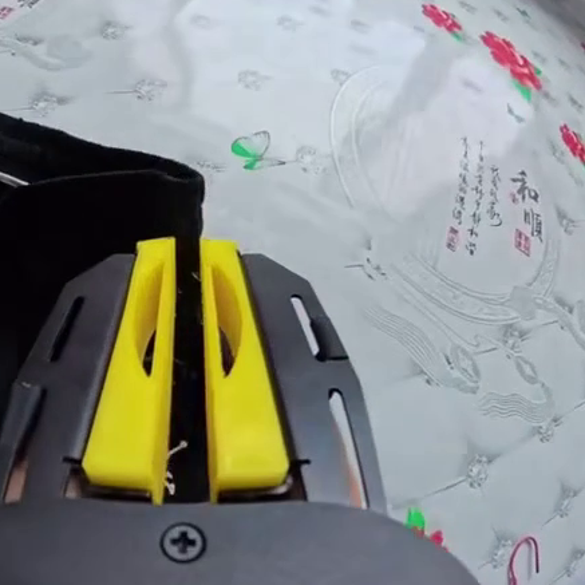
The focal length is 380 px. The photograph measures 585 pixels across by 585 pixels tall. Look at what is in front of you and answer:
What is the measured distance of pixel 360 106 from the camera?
1.528 ft

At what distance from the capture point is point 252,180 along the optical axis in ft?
1.270

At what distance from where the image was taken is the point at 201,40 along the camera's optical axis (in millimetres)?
431

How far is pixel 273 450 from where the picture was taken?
0.228 ft

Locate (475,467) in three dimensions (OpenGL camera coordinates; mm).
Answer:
(210, -187, -384)

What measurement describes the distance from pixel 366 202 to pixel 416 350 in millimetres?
164

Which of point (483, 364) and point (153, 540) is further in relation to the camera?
point (483, 364)

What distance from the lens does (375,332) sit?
38.1cm

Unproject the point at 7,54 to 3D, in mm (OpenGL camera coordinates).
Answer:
(-367, 329, -345)

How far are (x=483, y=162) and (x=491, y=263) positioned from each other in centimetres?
15.3

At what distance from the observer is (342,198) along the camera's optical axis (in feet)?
1.351

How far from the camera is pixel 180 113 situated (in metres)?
0.388

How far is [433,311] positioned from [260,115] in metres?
0.290

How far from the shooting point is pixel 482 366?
1.359 ft

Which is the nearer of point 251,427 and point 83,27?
point 251,427

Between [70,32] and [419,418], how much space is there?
64.1 cm

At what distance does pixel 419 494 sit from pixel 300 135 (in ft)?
1.318

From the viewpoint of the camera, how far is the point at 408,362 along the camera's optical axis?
384 mm

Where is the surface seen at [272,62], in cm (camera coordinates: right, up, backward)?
(-1.0, 30.1, -44.9)

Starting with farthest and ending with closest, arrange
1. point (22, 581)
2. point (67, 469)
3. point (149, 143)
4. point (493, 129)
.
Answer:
point (493, 129) → point (149, 143) → point (67, 469) → point (22, 581)

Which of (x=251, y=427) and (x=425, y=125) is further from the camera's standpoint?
(x=425, y=125)

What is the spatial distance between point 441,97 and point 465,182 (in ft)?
0.493

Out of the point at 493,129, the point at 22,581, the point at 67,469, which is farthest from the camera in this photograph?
the point at 493,129
